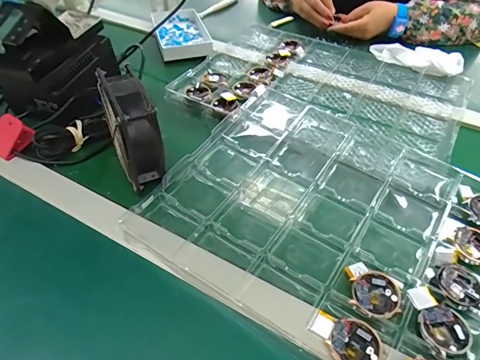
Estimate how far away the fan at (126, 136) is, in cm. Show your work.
Edges: (103, 70), (137, 192)
Actual size: about 15.8 cm
Apparent size = sqrt((137 - 103)^2 + (192 - 70)^2) = 127 px
Focal length: about 370 px
Distance = focal length * actual size / apparent size = 370 * 15.8 / 127 = 46.0 cm
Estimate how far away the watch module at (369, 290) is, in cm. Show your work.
Edges: (344, 270), (401, 297)
Actual size: about 6.1 cm
Apparent size = sqrt((401 - 344)^2 + (297 - 270)^2) = 63 px
Distance = focal length * actual size / apparent size = 370 * 6.1 / 63 = 35.8 cm
